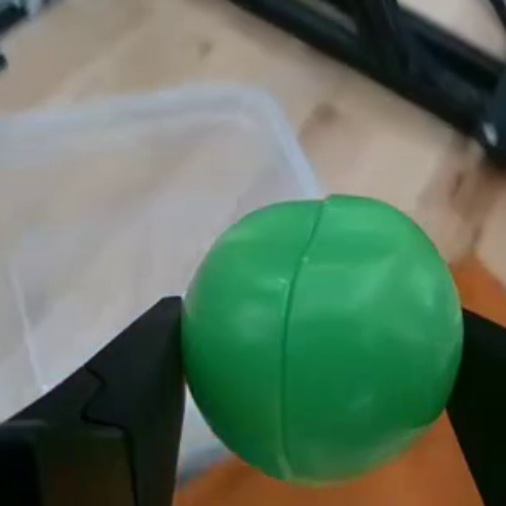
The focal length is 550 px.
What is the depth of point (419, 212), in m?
0.352
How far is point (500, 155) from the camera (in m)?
0.373
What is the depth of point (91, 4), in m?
0.388
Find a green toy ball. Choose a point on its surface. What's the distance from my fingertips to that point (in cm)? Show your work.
Where the fingertips would meet: at (312, 327), depth ≈ 10.9 cm
Green toy ball: at (321, 320), depth ≈ 7.8 cm
Forward = object depth - fingertip depth = 7.8 - 10.9 = -3.1 cm
Right of the fingertips ≈ -0.2 cm
Down from the fingertips ≈ -0.6 cm
Distance = √(forward² + right² + down²) = √((-3.1)² + (-0.2)² + (-0.6)²) = 3.2 cm
